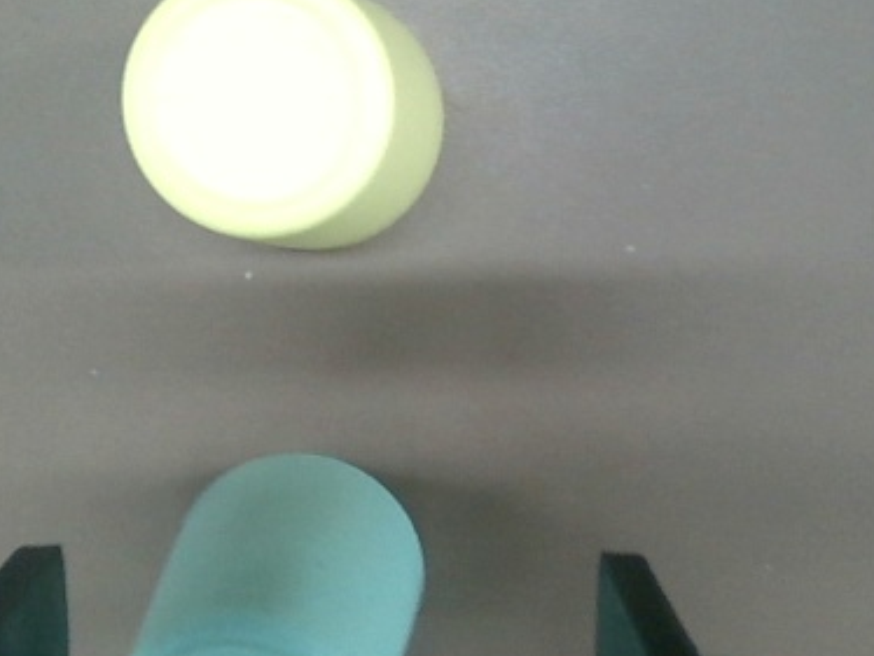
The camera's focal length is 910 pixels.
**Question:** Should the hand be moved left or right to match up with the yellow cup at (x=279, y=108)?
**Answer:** left

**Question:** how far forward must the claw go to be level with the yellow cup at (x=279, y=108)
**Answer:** around 29 millimeters

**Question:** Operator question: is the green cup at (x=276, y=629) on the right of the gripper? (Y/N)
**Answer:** N

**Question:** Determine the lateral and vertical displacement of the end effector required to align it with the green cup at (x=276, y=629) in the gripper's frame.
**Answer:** left by 15 millimeters and down by 23 millimeters

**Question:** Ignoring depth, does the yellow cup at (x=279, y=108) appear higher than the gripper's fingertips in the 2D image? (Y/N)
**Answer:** Y

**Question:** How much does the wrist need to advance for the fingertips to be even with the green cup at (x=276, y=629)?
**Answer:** around 22 millimeters

